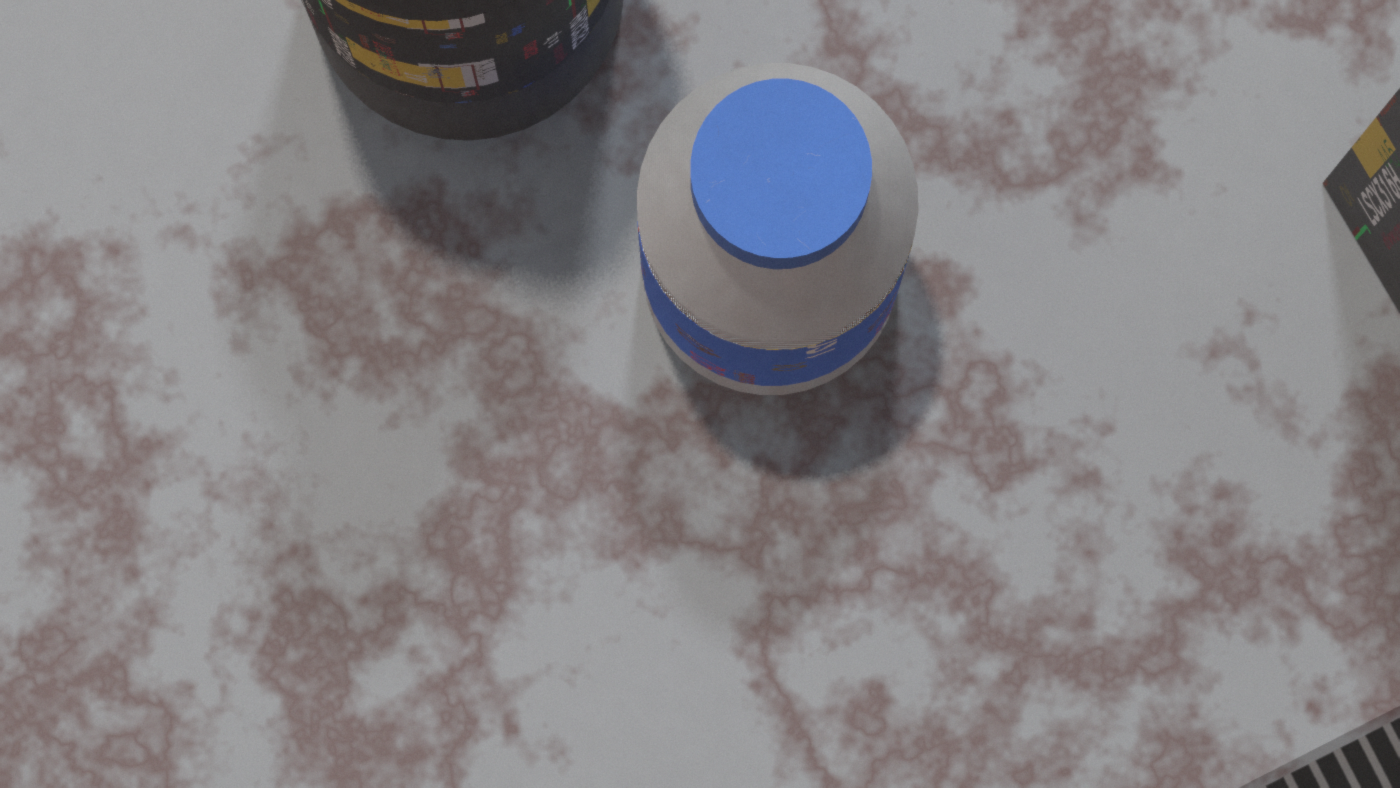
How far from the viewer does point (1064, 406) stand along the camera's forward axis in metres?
0.881

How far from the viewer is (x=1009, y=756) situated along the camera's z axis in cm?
87.4

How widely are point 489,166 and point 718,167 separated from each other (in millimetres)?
123

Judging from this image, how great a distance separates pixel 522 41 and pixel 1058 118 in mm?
127

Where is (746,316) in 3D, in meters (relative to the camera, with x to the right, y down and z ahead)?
(0.008, -0.013, 0.798)

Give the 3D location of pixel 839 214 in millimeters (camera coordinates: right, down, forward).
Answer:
(23, -30, 771)

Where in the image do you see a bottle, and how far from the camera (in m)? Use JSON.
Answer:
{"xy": [774, 226], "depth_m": 0.771}

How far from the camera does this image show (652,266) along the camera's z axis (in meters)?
0.806

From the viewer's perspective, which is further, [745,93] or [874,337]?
[874,337]

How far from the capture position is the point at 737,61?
2.917 feet

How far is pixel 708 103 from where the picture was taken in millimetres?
799

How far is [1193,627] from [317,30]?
19.7cm

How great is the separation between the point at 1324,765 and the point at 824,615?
0.736 metres

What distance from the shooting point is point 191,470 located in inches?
34.64

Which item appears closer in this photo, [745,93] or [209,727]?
[745,93]

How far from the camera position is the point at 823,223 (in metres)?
0.771

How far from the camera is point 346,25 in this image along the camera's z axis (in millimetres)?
801
